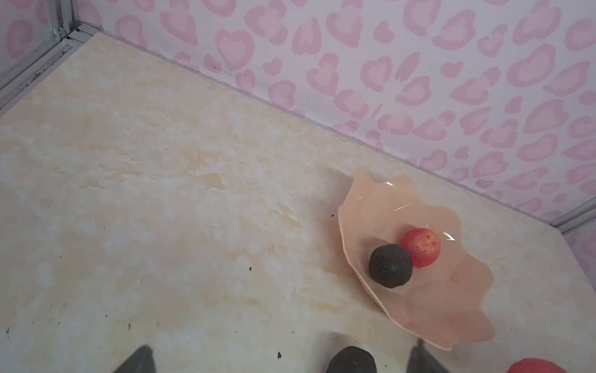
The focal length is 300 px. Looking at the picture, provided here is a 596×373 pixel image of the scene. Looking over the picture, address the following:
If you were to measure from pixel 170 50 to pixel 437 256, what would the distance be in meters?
0.574

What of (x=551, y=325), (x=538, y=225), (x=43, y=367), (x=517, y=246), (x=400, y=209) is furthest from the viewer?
(x=538, y=225)

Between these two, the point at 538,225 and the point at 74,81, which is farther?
the point at 538,225

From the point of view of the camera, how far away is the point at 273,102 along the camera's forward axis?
24.75 inches

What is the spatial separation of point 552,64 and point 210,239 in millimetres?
639

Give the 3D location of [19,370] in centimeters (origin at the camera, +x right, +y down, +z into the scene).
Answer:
(-23.0, 14.3, 23.0)

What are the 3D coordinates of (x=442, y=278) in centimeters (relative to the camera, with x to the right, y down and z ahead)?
(22.3, 13.4, 47.9)

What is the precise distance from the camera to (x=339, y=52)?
0.556 m

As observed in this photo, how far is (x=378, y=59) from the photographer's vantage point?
56.2 cm

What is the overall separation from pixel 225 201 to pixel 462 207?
1.701ft

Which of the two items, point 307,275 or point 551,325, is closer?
point 307,275

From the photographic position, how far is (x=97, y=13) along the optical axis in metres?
0.521

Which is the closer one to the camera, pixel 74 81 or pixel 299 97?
pixel 74 81

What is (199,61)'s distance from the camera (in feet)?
1.888

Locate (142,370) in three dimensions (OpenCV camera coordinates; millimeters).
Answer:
(-45, 49, 82)

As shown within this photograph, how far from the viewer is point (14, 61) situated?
449mm

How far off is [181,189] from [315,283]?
21.5 cm

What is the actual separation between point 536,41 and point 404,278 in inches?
17.52

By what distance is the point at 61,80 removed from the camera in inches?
16.31

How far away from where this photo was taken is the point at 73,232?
0.307 m

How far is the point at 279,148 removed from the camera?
0.527m

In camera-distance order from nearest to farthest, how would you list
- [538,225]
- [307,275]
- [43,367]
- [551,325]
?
[43,367] < [307,275] < [551,325] < [538,225]

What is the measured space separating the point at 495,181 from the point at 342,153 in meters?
0.414
